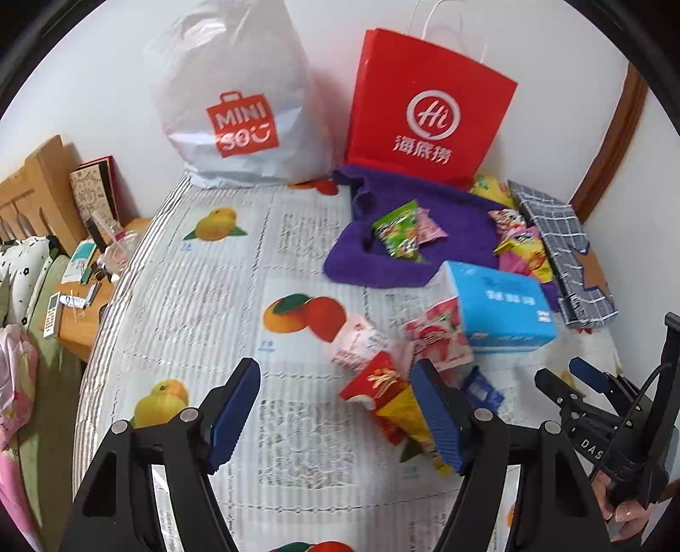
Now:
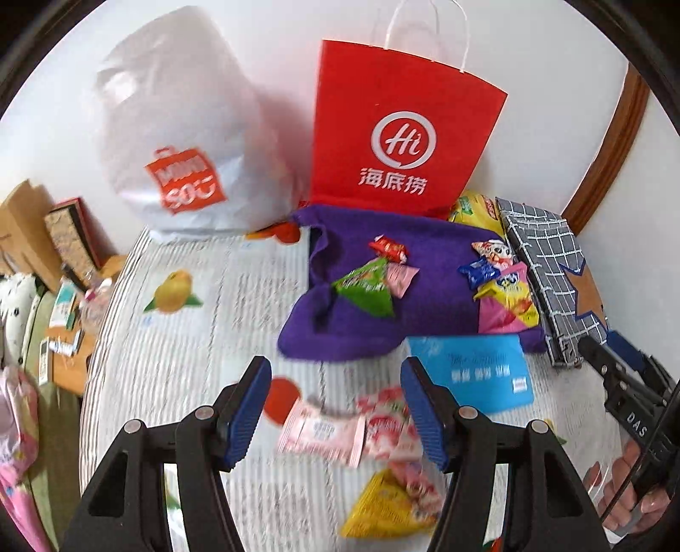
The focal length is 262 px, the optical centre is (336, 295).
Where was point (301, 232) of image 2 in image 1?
[339, 189]
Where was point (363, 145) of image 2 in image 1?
[399, 115]
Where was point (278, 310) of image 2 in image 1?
[322, 242]
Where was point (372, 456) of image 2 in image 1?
hidden
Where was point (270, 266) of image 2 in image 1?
[313, 209]
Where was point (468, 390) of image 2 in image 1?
[501, 308]
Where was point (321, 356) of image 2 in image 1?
[366, 279]
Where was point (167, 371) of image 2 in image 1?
[205, 290]
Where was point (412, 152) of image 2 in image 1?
[440, 125]
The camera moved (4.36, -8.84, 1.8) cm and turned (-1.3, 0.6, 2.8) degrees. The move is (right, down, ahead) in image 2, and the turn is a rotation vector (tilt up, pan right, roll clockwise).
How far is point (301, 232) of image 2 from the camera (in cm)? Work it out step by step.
In image 1: (339, 189)
Lens distortion: too large to triangulate
Estimated depth ≈ 37.7 cm
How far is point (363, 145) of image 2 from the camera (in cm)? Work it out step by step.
In image 1: (399, 115)
Lens distortion: too large to triangulate
Estimated depth ≈ 28.9 cm
